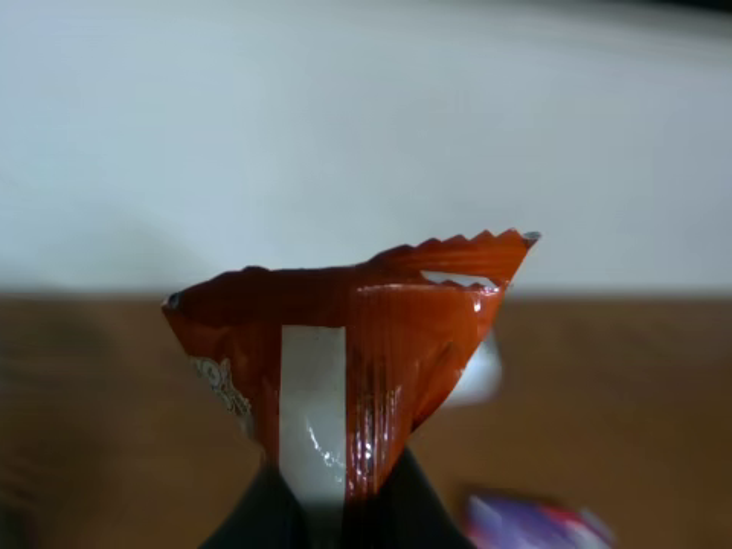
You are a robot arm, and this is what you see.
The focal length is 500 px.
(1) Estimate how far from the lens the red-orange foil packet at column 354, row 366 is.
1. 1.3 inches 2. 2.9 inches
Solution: 2
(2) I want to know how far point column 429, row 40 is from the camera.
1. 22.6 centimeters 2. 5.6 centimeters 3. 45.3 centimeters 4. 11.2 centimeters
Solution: 3
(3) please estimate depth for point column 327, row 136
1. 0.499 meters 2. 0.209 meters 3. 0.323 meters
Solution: 1
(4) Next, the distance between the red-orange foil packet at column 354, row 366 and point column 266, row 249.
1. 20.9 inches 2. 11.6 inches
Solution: 1
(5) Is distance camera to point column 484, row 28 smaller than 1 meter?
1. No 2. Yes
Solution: 2
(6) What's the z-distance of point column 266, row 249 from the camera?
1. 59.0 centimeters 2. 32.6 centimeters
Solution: 1
